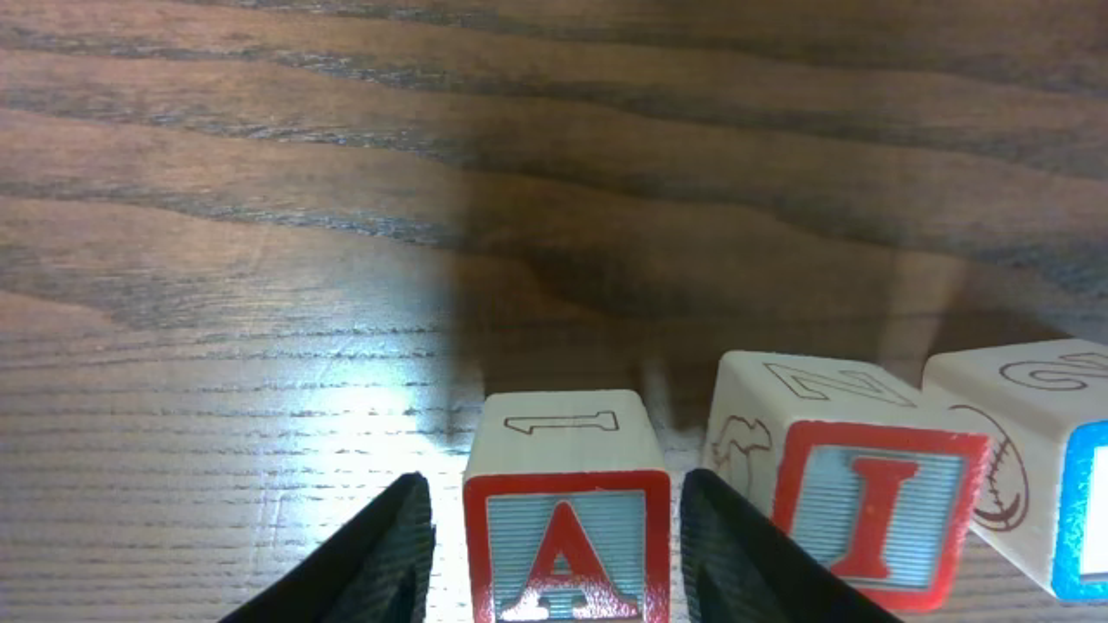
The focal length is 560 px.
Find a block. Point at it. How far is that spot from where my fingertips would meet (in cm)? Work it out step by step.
Where the fingertips would meet: pixel (547, 515), depth ≈ 9.5 cm
Block: pixel (566, 478), depth ≈ 7.7 cm
Ahead = object depth − fingertip depth = 7.7 − 9.5 = -1.8 cm
Right of the fingertips ≈ 0.3 cm
Down from the fingertips ≈ -1.2 cm
Distance = √(ahead² + right² + down²) = √((-1.8)² + 0.3² + (-1.2)²) = 2.2 cm
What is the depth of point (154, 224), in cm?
10.1
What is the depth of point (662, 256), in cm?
10.2
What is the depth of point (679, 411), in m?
0.109
